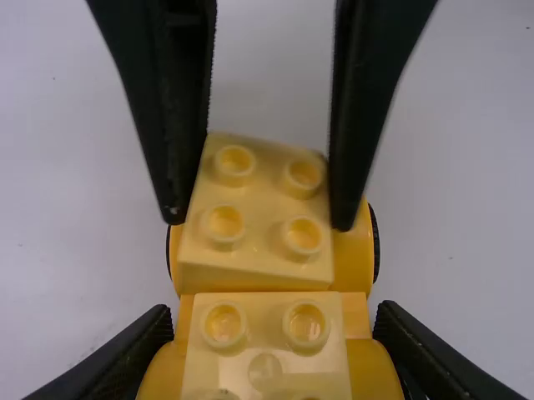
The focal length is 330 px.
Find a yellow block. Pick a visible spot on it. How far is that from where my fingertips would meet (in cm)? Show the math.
Where the fingertips would meet: at (275, 321), depth ~ 9.5 cm
Yellow block: at (256, 232), depth ~ 7.1 cm
Forward = object depth - fingertip depth = 7.1 - 9.5 = -2.4 cm
Right of the fingertips ~ -0.4 cm
Down from the fingertips ~ -2.8 cm
Distance = sqrt(forward**2 + right**2 + down**2) = sqrt((-2.4)**2 + (-0.4)**2 + (-2.8)**2) = 3.7 cm
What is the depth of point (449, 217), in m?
0.122
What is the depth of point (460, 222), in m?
0.121
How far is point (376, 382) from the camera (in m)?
0.067
